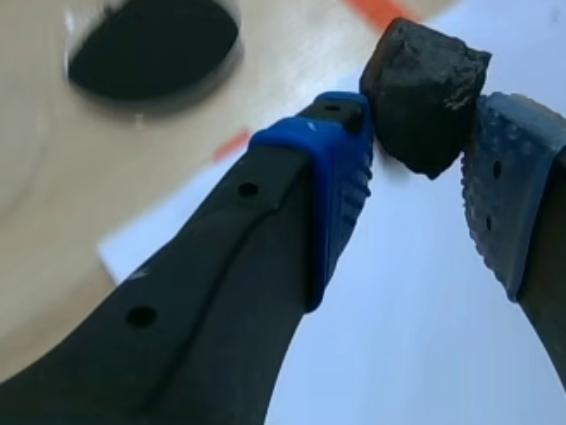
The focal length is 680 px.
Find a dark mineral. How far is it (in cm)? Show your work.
Location: (427, 97)
Opposite edges: (363, 76), (473, 120)
Size in the image = sqrt((473 - 363)^2 + (120 - 76)^2) = 118 px
True size ≈ 2.4 cm
Distance = focal length * true size / size in the image = 680 * 2.4 / 118 = 13.8 cm
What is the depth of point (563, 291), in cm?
11.0
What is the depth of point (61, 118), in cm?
30.0
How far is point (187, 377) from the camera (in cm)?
7.2
